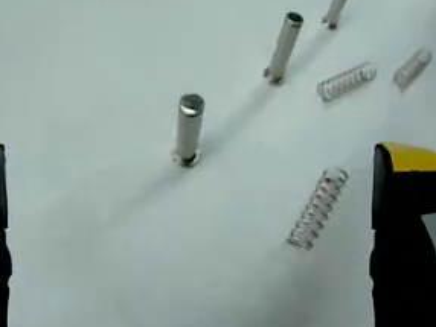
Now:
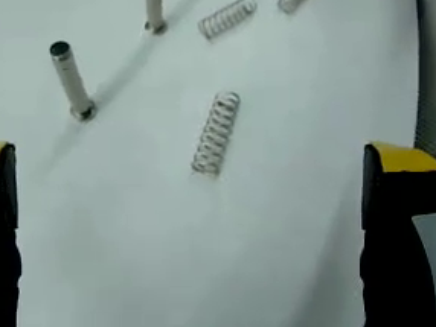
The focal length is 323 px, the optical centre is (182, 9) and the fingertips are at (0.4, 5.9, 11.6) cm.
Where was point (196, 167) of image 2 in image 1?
[292, 242]
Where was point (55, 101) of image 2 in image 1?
[154, 133]
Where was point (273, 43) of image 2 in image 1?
[383, 118]
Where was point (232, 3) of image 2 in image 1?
[353, 68]
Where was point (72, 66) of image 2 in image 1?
[198, 120]
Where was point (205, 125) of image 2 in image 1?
[308, 200]
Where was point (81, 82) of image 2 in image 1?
[198, 134]
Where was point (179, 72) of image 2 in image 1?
[290, 132]
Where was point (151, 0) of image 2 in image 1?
[281, 52]
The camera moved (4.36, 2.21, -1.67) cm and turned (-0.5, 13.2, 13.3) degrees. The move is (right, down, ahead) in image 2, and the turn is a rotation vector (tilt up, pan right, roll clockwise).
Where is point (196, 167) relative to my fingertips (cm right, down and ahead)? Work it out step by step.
In image 1: (292, 242)
Lens distortion: too large to triangulate
Estimated depth ≈ 16.2 cm
Right of the camera ≈ 0.7 cm
Down from the camera ≈ 8.6 cm
Offset = (right, down, depth) − fingertips = (0.7, 8.6, 16.2) − (0.4, 5.9, 11.6) = (0.3, 2.7, 4.6) cm
Between the fingers? no
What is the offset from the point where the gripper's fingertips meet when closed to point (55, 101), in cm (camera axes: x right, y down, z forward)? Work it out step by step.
In image 1: (154, 133)
Lens distortion: too large to triangulate
Estimated depth ≈ 19.5 cm
Right of the camera ≈ -8.3 cm
Down from the camera ≈ 6.0 cm
Offset = (right, down, depth) − fingertips = (-8.3, 6.0, 19.5) − (0.4, 5.9, 11.6) = (-8.7, 0.1, 7.9) cm
Between the fingers? no
